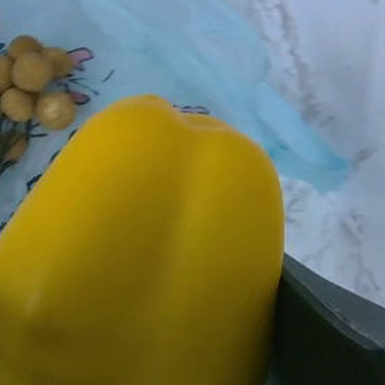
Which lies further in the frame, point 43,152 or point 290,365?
point 43,152

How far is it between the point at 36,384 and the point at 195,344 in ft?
0.104

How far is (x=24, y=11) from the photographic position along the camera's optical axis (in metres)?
0.425

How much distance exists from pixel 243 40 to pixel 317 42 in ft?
0.299

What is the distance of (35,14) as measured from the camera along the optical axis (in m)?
0.419

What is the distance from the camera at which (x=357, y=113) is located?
31.4 cm

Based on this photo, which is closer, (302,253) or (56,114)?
(302,253)

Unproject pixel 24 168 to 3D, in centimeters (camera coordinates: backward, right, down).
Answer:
(-39.7, -13.1, -1.9)

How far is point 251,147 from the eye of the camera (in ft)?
0.389

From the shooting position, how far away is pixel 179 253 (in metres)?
0.106

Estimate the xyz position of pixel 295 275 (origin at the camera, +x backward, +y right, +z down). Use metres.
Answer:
(-0.117, 0.022, 0.018)

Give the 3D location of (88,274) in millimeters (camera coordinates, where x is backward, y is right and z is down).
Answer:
(-99, -20, 16)

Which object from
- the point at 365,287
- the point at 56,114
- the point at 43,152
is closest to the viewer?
the point at 365,287

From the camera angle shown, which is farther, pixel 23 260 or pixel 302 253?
pixel 302 253

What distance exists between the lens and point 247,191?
114mm

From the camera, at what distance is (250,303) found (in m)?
0.113

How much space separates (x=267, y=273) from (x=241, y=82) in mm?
153

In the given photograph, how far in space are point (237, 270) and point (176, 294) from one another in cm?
1.4

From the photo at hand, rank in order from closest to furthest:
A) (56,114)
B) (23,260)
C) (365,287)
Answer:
(23,260) < (365,287) < (56,114)

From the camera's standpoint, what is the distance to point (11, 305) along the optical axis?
0.319 feet

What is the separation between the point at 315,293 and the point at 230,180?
0.028 meters

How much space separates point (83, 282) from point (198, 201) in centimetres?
2.8

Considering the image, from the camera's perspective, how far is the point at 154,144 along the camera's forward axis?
0.109m
